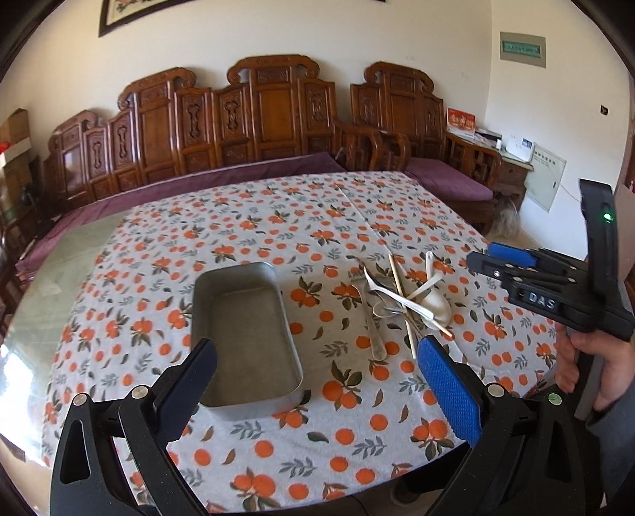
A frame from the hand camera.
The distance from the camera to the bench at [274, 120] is 1224 mm.
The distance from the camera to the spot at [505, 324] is 328 mm.
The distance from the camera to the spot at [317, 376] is 279 mm.
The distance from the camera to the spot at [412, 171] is 1123 mm.
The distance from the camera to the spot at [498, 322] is 331 mm.
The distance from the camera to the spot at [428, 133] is 1423 mm.
